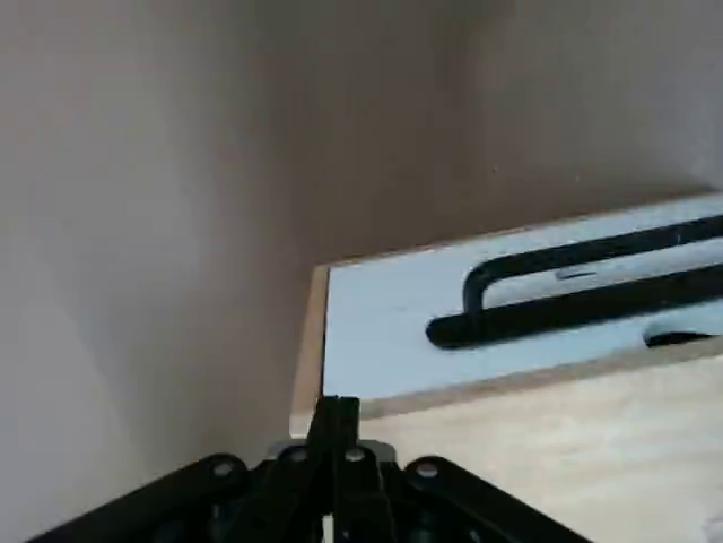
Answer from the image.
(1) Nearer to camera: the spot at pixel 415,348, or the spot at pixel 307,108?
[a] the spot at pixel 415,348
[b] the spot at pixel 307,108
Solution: a
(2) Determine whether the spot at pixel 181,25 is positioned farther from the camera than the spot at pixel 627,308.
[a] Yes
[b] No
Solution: a
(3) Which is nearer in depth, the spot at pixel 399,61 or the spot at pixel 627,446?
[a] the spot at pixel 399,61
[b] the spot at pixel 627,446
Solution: b
